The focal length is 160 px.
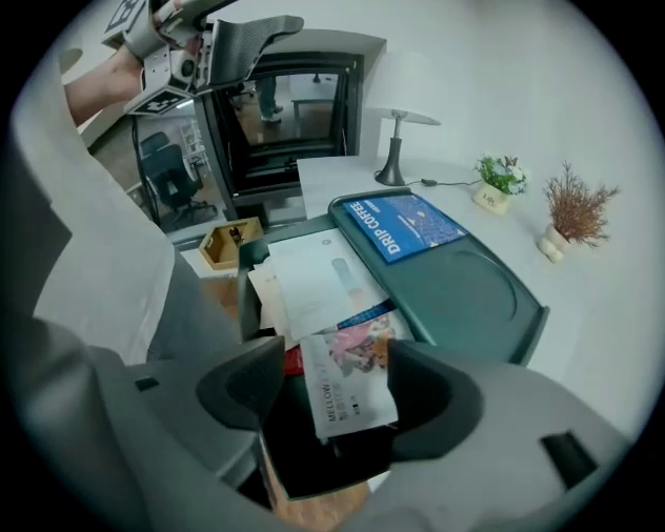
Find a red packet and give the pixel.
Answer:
(293, 361)

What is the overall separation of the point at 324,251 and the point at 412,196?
6.13 inches

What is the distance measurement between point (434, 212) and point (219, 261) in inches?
53.94

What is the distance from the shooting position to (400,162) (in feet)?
2.059

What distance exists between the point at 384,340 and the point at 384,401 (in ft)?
0.163

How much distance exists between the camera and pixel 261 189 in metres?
1.018

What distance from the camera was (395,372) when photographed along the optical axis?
0.076 meters

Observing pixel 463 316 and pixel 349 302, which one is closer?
pixel 463 316

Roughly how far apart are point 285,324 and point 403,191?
0.233 meters

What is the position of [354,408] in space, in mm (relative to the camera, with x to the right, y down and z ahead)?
(17, 110, 98)

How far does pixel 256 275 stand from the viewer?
16.9cm

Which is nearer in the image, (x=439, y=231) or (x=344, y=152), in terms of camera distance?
(x=439, y=231)

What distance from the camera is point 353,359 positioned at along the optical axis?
0.383 ft

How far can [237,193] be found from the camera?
984 millimetres

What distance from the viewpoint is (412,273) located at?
124mm

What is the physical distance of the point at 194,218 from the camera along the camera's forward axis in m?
1.616

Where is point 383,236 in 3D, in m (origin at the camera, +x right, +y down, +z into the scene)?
(0.050, -0.029, 0.148)

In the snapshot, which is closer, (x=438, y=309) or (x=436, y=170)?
(x=438, y=309)
